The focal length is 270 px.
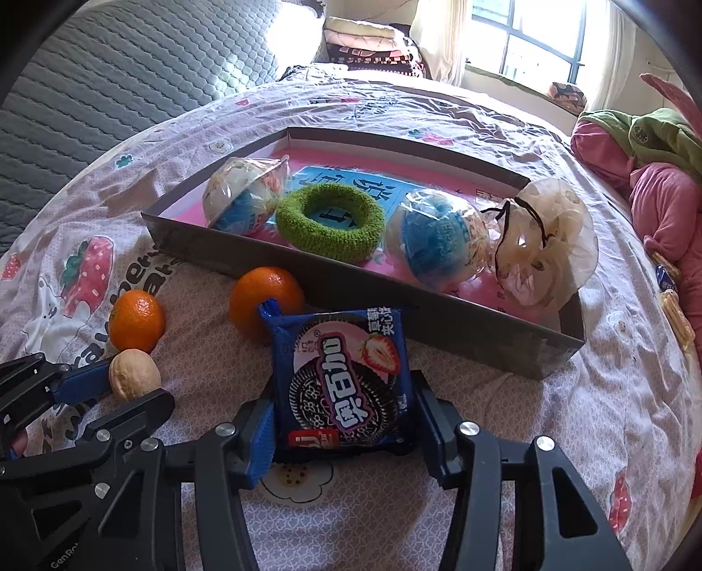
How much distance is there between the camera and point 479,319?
0.108m

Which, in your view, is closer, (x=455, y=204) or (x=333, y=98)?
(x=455, y=204)

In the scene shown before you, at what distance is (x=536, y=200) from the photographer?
11.9 cm

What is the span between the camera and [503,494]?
86mm

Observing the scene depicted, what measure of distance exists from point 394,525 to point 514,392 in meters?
0.089

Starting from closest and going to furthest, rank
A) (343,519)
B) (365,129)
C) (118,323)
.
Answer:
(343,519) → (118,323) → (365,129)

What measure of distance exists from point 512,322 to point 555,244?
0.062m

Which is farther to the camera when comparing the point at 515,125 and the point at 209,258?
the point at 515,125

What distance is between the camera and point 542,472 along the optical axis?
1.95 inches

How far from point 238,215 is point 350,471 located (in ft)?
0.491

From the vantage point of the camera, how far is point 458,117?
0.471m

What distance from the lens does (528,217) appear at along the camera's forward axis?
120 mm

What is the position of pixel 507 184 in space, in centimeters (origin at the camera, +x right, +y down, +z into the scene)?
(17.5, -13.5, 23.8)

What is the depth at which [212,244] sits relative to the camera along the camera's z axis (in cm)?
14.3

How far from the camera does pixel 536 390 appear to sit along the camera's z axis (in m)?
0.117

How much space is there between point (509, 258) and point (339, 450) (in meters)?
0.126

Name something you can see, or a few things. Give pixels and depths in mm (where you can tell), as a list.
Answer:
- grey tray (438, 325): 122 mm
- blue cookie packet (344, 382): 96 mm
- mesh pouch (546, 239)
- grey quilted headboard (109, 74)
- green ring (329, 222)

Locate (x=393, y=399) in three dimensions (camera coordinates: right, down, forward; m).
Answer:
(0.016, 0.034, 0.094)
